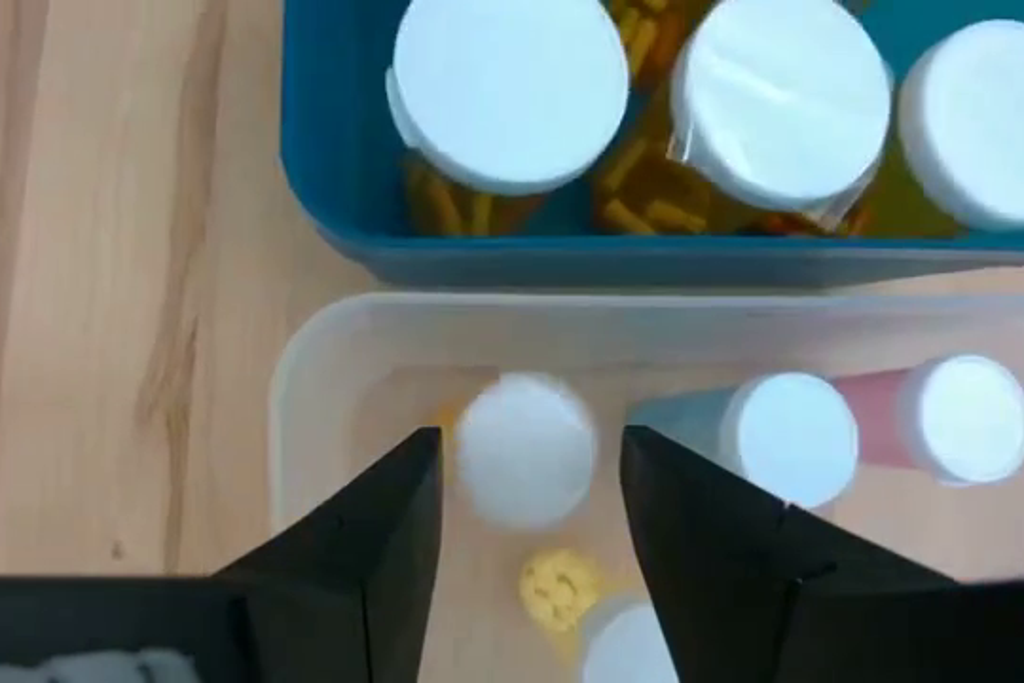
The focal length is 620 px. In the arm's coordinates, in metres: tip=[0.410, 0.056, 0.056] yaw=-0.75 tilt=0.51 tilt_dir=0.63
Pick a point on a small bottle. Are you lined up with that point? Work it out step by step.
Small bottle: pixel (509, 74)
Going straight down, the gripper lands at: (530, 447)
Offset right in the image ≈ -0.004 m
Offset up in the image ≈ 0.067 m
Image right, in the arm's axes = (cos(yaw), sin(yaw)) = (cos(-0.75), sin(-0.75)) = (0.732, -0.682)
Image up, in the arm's axes = (-sin(yaw), cos(yaw)) = (0.682, 0.732)
Move = offset right × image right + offset up × image up = -0.004 × (0.732, -0.682) + 0.067 × (0.682, 0.732) = (0.043, 0.052) m
New position = tip + move = (0.410, 0.056) + (0.043, 0.052) = (0.453, 0.108) m
Distance to move = √(0.043² + 0.052²) = 0.067 m
Lined up (within 0.02 m)? 0.067 ≥ 0.02, so no
